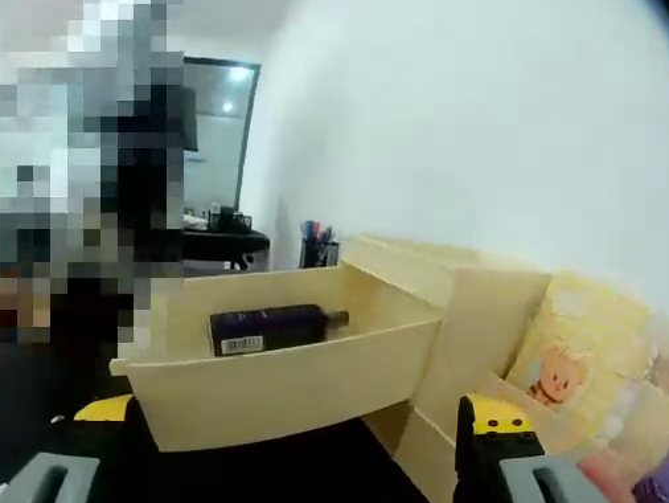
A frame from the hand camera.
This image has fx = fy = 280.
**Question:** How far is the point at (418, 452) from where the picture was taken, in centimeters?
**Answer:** 14.3 centimeters

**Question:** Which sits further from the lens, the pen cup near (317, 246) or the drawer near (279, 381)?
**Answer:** The pen cup

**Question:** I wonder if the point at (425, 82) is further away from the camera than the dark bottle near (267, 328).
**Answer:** Yes

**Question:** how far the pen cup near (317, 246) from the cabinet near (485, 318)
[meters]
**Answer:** 0.489 meters

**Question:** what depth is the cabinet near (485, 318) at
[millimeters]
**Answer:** 166 millimeters

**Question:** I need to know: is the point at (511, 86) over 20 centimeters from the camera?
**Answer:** Yes

